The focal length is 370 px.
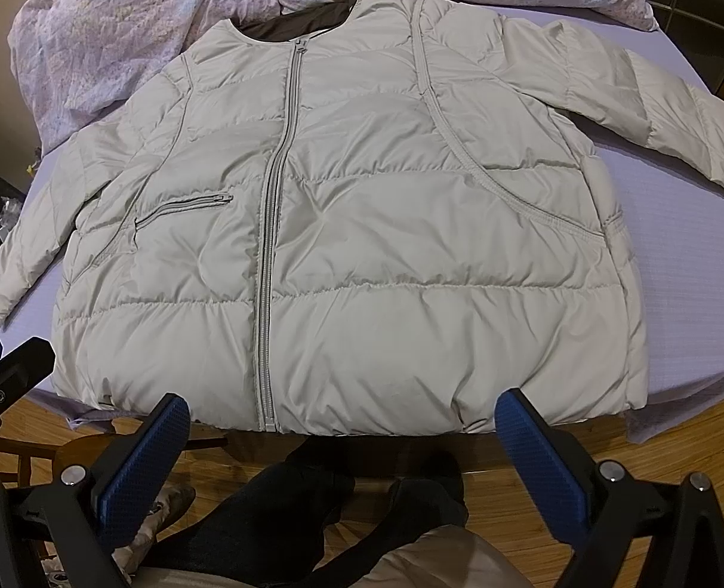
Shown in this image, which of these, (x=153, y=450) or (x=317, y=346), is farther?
(x=317, y=346)

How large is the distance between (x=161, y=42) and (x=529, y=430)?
64.4 cm

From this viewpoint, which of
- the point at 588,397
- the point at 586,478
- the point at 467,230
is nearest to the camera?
the point at 586,478

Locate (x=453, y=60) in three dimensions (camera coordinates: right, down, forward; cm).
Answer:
(9.8, -23.8, 31.4)

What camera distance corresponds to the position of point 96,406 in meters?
0.253

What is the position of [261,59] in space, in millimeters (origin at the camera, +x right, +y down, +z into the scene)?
(-125, -300, 387)

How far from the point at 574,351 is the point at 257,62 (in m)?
0.462

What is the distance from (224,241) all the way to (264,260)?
4.0 centimetres

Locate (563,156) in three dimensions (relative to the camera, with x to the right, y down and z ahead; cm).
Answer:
(16.1, -10.7, 24.4)

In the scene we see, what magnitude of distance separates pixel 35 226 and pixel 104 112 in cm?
24.6

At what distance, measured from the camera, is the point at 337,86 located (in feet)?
1.095

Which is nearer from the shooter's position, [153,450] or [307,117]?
[153,450]

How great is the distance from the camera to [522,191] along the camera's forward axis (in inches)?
9.61

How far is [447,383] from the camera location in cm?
19.7

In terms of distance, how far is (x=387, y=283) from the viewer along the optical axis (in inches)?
9.19

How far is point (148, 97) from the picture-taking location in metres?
0.418

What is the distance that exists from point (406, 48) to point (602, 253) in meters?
0.297

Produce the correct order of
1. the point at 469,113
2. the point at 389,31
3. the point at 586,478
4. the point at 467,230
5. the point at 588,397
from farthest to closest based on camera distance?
1. the point at 389,31
2. the point at 469,113
3. the point at 467,230
4. the point at 588,397
5. the point at 586,478

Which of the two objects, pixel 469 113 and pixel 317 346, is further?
pixel 469 113

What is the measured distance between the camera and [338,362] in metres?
0.222

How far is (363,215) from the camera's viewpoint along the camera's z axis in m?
0.260

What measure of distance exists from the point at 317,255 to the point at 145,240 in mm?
181

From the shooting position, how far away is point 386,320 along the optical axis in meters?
0.222
